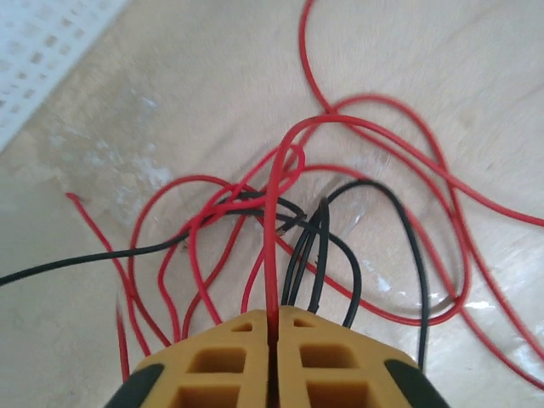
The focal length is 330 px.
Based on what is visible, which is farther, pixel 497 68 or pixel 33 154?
pixel 33 154

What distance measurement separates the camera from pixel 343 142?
0.17 meters

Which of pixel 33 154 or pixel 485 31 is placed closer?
pixel 485 31

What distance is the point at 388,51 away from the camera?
167mm

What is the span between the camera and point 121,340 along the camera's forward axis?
187mm

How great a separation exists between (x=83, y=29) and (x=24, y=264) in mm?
144

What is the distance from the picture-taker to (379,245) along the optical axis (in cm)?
16.5

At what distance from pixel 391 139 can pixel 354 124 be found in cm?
2.0

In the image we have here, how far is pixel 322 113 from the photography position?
0.17 metres

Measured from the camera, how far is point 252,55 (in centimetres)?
17.9

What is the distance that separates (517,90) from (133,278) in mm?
219

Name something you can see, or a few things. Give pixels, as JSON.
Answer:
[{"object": "black strand", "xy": [352, 257]}, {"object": "single red cable", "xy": [270, 246]}]

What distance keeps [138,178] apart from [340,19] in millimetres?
139

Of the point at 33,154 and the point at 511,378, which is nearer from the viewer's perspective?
the point at 511,378

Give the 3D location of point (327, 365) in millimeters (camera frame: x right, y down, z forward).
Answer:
(13, 36, 73)

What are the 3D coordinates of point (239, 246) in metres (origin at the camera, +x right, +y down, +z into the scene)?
(-0.016, 0.024, 0.177)

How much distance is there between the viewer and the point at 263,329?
7.7cm

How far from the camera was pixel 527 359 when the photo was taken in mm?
153
